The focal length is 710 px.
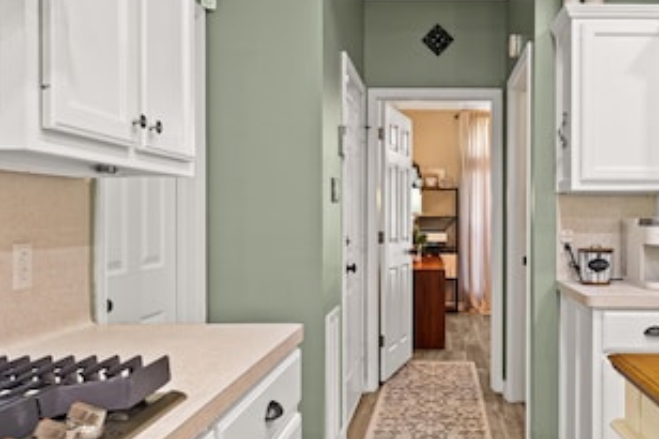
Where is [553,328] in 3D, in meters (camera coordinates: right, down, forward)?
(1.13, 0.55, 3.46)

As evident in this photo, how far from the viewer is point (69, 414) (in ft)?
3.50

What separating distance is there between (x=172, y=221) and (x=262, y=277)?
0.45m

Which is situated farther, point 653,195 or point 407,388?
point 407,388

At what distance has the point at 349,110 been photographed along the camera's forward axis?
429cm

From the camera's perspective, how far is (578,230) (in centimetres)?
344

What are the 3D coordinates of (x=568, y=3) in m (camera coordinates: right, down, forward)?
(1.13, -1.02, 3.23)

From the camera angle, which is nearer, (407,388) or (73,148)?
(73,148)

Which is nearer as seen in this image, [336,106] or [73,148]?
[73,148]

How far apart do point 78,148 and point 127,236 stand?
3.89ft

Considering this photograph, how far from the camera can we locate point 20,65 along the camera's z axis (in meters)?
1.37

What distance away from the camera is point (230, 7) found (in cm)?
327

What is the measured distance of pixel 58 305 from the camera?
6.98 feet

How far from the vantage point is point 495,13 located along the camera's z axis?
16.5 ft

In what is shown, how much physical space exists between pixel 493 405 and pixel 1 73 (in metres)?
3.95

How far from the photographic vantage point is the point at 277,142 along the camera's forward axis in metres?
3.24

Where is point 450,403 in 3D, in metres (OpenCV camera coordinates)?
(0.82, 1.24, 4.69)

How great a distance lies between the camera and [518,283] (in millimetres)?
4608

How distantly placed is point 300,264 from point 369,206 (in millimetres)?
1857

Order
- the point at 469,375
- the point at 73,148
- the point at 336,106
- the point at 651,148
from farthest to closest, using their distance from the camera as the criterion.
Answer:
1. the point at 469,375
2. the point at 336,106
3. the point at 651,148
4. the point at 73,148

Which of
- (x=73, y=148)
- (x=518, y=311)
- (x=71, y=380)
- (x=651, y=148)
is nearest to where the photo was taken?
(x=71, y=380)

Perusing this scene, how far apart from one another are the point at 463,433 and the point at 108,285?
2.39 meters

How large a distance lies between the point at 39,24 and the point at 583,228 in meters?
2.75
